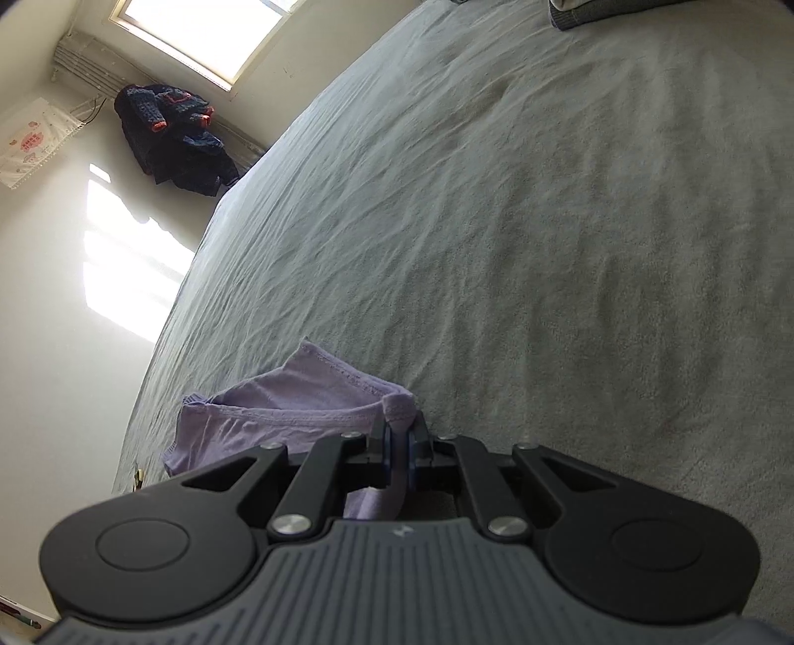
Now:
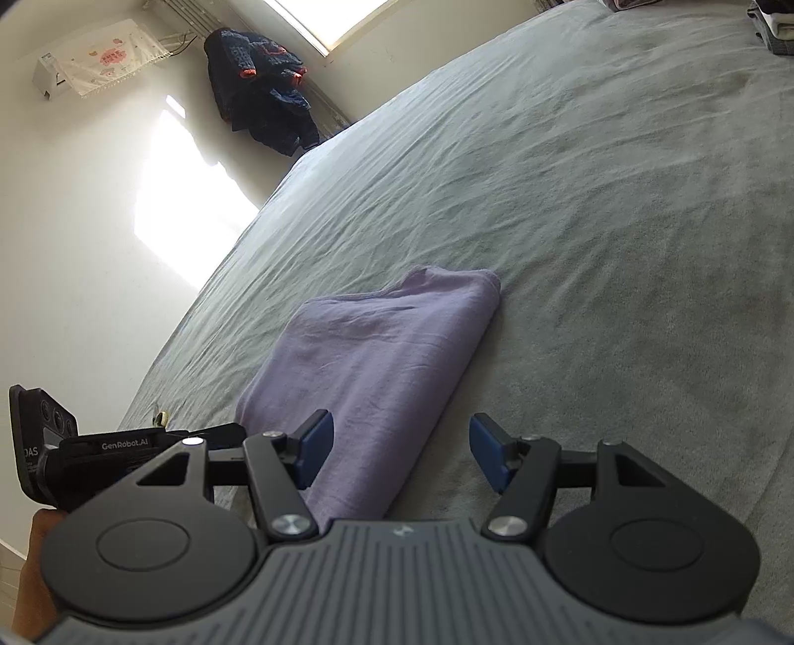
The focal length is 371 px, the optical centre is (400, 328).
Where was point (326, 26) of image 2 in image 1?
[224, 61]
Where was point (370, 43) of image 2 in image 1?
[268, 69]
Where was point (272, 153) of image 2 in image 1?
[197, 197]
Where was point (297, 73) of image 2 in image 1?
[204, 115]
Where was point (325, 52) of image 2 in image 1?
[228, 87]
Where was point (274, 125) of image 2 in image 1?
[193, 170]
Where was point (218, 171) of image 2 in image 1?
[150, 227]
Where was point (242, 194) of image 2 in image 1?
[178, 243]
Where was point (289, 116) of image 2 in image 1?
[205, 158]
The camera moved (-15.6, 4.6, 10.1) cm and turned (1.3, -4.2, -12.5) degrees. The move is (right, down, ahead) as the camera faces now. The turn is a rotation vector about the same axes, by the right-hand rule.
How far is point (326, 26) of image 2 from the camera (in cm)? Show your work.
Same point in image 1: (224, 61)
Lens distortion: too large to triangulate
Estimated depth ~ 190.9 cm
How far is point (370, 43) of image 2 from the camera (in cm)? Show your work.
Same point in image 1: (268, 69)
Lens distortion: too large to triangulate
Estimated depth ~ 192.1 cm
